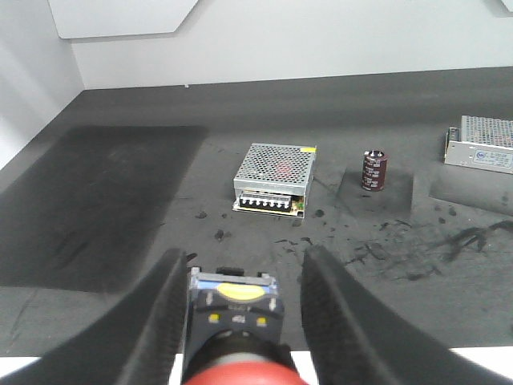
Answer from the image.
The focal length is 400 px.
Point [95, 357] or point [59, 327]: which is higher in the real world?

point [95, 357]

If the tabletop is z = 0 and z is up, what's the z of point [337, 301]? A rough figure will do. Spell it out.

twenty-five centimetres

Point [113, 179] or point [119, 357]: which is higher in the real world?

point [119, 357]

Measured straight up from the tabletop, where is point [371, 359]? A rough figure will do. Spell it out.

twenty-six centimetres

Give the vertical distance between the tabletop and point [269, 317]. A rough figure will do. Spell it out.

twenty-three centimetres

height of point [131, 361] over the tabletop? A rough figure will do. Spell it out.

twenty-six centimetres

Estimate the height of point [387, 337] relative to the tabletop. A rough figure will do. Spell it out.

twenty-six centimetres

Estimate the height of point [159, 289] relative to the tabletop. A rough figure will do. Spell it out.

twenty-five centimetres

